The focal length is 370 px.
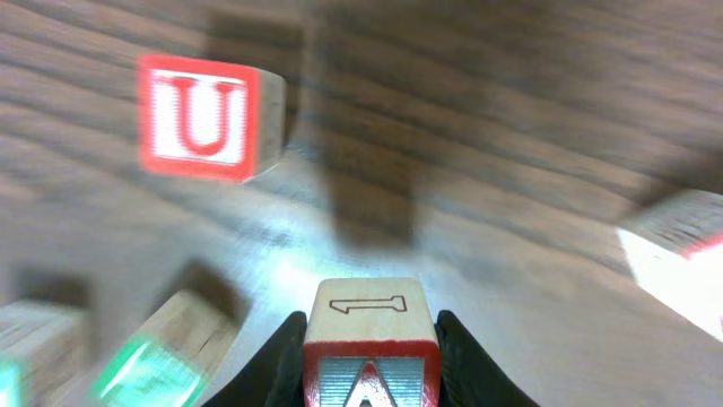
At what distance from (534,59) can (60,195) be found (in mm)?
175

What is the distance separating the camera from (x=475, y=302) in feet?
0.47

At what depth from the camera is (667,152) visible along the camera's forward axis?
12.6 centimetres

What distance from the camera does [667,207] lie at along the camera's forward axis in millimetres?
128

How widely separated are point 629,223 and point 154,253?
0.18m

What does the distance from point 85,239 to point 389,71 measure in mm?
130

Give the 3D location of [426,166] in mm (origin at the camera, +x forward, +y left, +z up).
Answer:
(129, -22, 13)

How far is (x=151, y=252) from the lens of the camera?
0.458ft

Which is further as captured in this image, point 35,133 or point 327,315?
point 35,133

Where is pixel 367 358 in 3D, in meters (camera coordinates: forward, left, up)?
(0.076, -0.001, -0.032)

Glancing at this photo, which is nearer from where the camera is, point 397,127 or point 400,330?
point 400,330

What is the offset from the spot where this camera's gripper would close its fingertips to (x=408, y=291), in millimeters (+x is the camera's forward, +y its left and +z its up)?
(0, -12, 11)

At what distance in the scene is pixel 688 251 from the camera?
0.348 ft

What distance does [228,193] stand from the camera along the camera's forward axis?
0.13m

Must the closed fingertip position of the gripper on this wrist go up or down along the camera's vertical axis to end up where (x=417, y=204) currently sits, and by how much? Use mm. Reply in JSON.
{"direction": "up", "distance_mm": 34}

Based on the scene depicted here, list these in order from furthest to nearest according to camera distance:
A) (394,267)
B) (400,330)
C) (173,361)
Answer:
1. (394,267)
2. (173,361)
3. (400,330)

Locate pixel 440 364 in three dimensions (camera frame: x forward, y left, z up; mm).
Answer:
(71, -15, -31)

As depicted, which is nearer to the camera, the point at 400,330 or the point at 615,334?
the point at 400,330

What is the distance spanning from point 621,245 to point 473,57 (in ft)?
0.29

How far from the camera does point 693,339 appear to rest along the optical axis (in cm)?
14.4

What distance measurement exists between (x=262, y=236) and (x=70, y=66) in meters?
0.09

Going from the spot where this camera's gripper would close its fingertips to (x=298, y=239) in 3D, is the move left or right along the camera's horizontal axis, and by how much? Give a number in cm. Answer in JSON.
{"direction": "left", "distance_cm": 2.3}

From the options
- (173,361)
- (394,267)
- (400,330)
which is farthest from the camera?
(394,267)

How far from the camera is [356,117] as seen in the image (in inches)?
4.94

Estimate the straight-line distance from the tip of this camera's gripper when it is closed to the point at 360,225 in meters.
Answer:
0.05

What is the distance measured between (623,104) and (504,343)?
0.10 metres

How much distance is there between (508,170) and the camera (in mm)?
129
